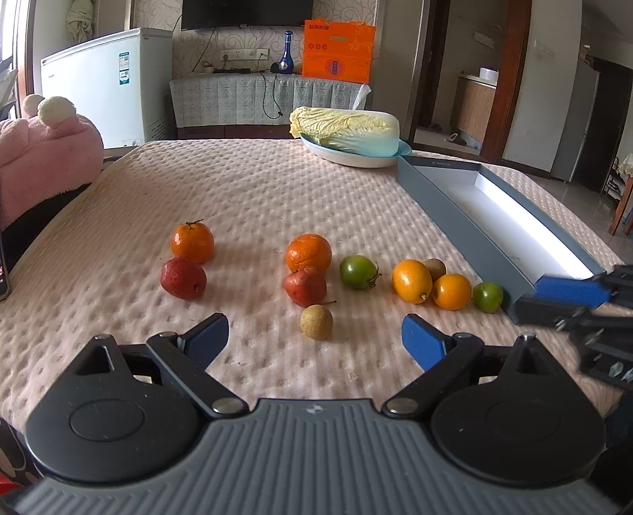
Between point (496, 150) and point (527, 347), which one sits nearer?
point (527, 347)

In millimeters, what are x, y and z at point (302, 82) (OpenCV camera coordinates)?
(-80, -979, 1562)

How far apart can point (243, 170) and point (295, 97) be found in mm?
1425

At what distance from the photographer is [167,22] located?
1.50 metres

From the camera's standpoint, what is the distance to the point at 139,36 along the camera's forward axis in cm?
108.3

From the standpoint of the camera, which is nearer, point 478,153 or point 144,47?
point 144,47

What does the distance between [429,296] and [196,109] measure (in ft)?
6.07

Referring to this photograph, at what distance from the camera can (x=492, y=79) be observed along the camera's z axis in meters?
2.38

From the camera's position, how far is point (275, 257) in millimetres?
271

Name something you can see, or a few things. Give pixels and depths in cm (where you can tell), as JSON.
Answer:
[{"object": "pink plush", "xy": [44, 159]}, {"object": "long grey box", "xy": [455, 214], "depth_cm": 31.7}, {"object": "pale plate", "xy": [348, 158], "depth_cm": 44.8}, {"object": "tan longan", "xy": [317, 322], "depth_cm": 19.5}, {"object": "small green fruit", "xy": [488, 297], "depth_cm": 22.3}, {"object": "white freezer", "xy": [107, 83], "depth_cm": 119.9}]

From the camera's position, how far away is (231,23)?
1.55 metres

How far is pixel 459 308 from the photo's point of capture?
0.23 metres

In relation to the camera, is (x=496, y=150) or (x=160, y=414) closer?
(x=160, y=414)

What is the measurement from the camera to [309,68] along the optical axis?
5.066 feet

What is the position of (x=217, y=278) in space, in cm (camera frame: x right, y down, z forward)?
(-8.3, 2.5, 24.1)

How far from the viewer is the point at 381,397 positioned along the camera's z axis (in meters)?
0.16

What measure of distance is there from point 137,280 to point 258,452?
0.763 feet

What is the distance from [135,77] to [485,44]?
3.76 m
